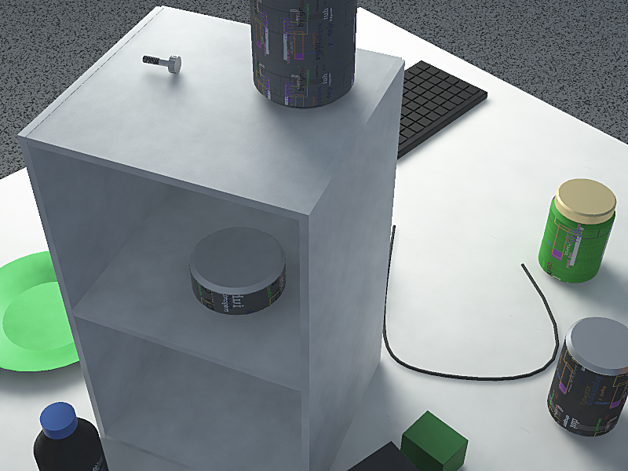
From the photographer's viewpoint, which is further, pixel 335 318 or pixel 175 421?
pixel 175 421

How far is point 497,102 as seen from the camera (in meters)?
1.369

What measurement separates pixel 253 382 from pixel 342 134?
39.3cm

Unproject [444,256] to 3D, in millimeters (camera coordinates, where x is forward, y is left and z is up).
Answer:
(1124, -163, -26)

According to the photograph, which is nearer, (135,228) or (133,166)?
(133,166)

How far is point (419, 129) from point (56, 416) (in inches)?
27.73

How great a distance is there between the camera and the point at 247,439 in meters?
0.917

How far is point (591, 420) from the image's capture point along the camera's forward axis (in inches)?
35.65

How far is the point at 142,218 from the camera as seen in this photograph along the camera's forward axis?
87.2cm

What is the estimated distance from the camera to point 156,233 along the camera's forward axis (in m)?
0.865

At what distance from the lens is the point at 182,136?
0.665 m

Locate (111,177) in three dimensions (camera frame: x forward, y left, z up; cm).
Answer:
(79.6, 17.9, 5.2)

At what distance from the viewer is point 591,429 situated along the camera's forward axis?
0.915 m

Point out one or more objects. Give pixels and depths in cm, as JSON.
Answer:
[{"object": "can", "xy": [238, 271], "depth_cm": 77.9}, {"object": "bolt", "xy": [169, 63], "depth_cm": 71.6}]

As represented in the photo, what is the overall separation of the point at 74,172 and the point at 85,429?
0.766ft

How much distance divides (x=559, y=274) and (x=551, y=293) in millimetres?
26

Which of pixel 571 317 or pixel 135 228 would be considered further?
pixel 571 317

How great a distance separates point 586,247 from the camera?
1042 millimetres
